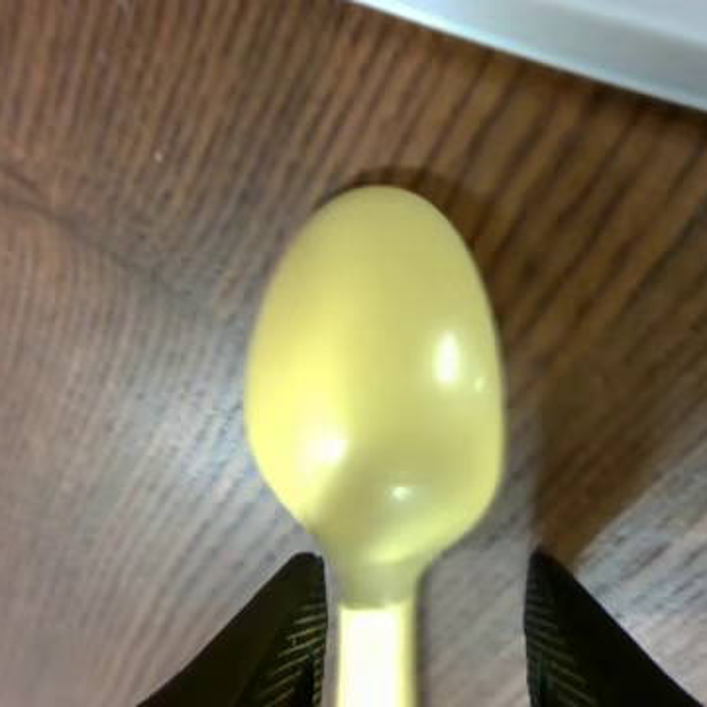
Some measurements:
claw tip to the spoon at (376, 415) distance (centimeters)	3.5
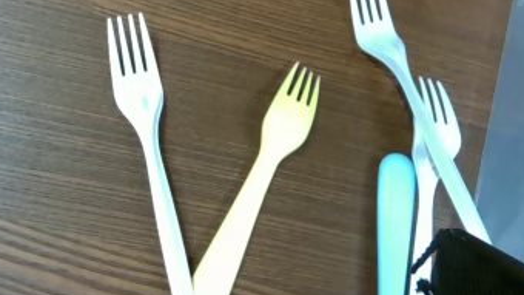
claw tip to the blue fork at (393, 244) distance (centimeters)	21.2
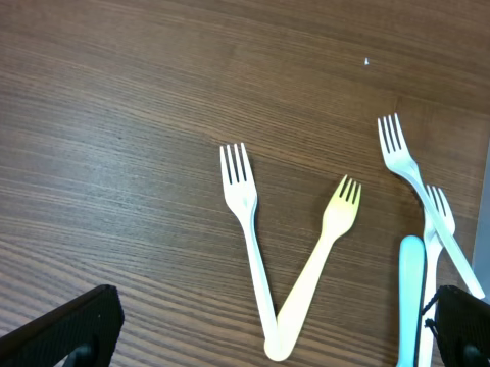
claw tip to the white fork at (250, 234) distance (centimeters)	17.1
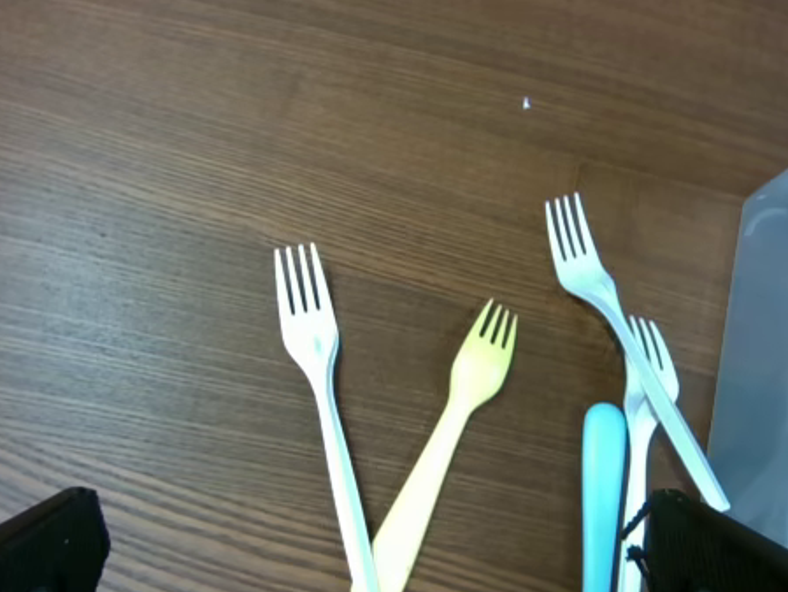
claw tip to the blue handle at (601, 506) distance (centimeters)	21.2
